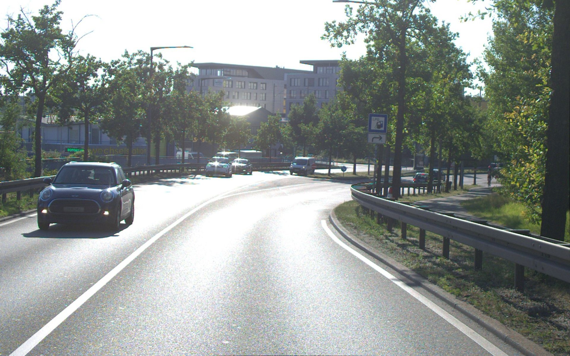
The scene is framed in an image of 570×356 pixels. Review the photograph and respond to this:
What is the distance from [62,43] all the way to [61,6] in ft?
5.82

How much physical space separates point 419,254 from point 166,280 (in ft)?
15.4

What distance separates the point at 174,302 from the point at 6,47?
86.4ft

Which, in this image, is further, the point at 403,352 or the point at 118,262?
the point at 118,262

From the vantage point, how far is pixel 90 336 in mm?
8846

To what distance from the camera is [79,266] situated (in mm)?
14390

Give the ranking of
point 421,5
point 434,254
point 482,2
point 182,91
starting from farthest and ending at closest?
point 182,91, point 421,5, point 434,254, point 482,2

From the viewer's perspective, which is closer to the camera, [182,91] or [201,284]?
[201,284]

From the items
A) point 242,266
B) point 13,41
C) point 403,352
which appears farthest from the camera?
point 13,41

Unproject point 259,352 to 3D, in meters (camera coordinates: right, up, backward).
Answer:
(-0.19, -1.42, -8.14)

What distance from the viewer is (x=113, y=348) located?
27.3 feet

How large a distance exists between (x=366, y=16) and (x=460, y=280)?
12.0 meters

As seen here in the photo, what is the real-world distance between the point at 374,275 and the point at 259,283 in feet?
5.84

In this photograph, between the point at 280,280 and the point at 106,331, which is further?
the point at 280,280

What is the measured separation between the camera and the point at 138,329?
30.4 ft

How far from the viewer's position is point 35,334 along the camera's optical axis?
350 inches

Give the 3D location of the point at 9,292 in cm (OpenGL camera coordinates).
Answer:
(-312, -133, -1159)

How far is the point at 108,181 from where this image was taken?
2275 cm

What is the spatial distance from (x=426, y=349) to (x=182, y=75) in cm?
6624

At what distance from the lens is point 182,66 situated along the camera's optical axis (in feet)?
242

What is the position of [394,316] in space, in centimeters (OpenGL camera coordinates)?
(111, -140, -1011)

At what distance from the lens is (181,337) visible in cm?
889

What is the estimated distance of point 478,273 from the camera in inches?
520
